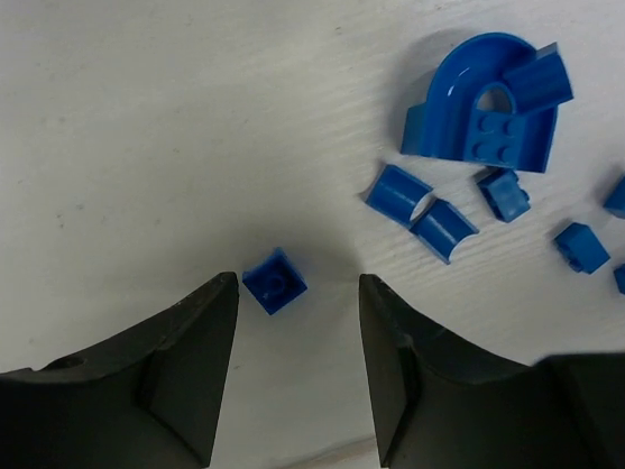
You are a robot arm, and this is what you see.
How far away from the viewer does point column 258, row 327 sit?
15.7 centimeters
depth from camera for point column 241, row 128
14.4 centimeters
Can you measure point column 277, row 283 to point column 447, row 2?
10.8 centimeters
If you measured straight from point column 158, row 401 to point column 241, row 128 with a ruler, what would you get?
9.2 centimeters
